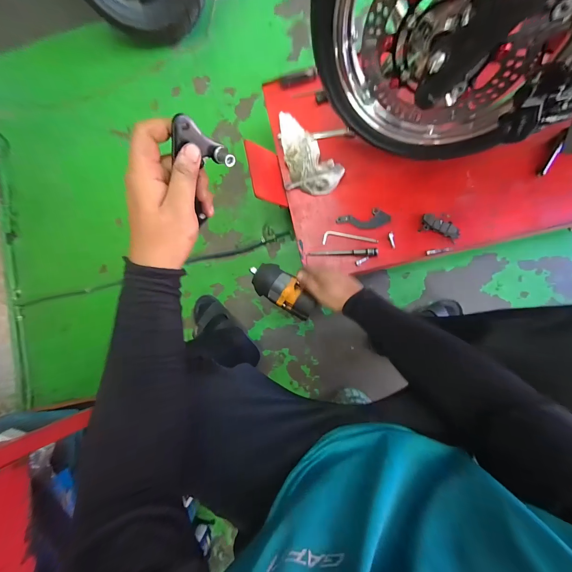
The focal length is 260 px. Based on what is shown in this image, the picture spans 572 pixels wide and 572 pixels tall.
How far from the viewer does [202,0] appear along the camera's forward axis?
87.2cm

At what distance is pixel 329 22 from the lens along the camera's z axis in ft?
1.526

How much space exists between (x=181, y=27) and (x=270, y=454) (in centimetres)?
132.7

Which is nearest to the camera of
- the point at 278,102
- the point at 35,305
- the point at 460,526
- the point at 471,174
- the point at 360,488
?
the point at 460,526

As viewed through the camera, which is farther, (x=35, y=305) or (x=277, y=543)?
(x=35, y=305)

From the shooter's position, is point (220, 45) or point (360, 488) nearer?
point (360, 488)

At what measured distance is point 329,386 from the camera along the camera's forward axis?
0.812 m

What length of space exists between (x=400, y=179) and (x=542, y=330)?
43.2cm

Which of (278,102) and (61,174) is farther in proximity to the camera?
(61,174)

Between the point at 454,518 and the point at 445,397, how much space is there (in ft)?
0.586

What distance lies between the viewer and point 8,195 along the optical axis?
1.014 m

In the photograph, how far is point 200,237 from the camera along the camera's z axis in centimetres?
87.2

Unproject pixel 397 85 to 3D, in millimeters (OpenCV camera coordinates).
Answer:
(206, -372, 485)

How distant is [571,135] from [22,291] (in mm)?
1653

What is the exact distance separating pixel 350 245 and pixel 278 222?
0.304m

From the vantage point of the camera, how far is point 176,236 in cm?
24.8

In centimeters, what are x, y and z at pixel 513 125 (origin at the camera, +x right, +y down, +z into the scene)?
(35.9, -25.3, 41.3)

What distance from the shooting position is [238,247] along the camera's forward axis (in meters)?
0.884

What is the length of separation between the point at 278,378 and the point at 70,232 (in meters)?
1.006

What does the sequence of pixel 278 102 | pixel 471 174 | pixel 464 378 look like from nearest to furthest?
pixel 464 378 → pixel 471 174 → pixel 278 102

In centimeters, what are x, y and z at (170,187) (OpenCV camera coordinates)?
(-10.6, -9.1, 24.2)

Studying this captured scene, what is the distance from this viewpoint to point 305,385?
785 millimetres

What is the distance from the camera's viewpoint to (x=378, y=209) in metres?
0.674
